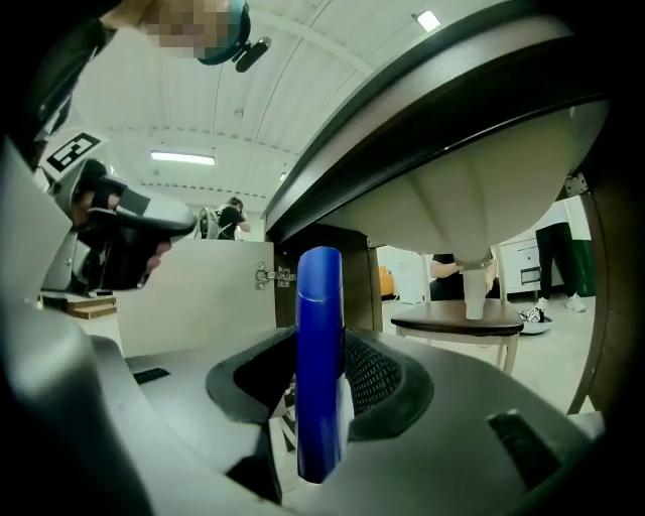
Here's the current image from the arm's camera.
**does the surface at [276, 148] sit further than 1 m away from the lens**
yep

**Camera-to-surface at [279, 161] range? A rough figure will do.**
Maybe 2.4 m.

**Estimate the true distance between the surface at [224, 187] and the surface at [218, 189]. A rough figure will do.**
Roughly 0.2 m.

**Depth of the surface at [231, 165] from the viewer? A rough figure will do.**
That's 2.6 m.

**Checking: how far is the surface at [236, 152] from my camera right now? A rough figure will do.**
2.1 m, roughly.

**Please compute the straight-line distance between the surface at [347, 306] and the surface at [236, 152]. A rough figure will do.**
Around 2.9 m, point to point.

**Give me the difference in range between the surface at [218, 189] and the surface at [347, 306], the first being farther. A rough figure will do.**
Approximately 2.8 m.

**Let me know the depth of the surface at [224, 187]. A rough figure will do.**
Roughly 3.2 m.

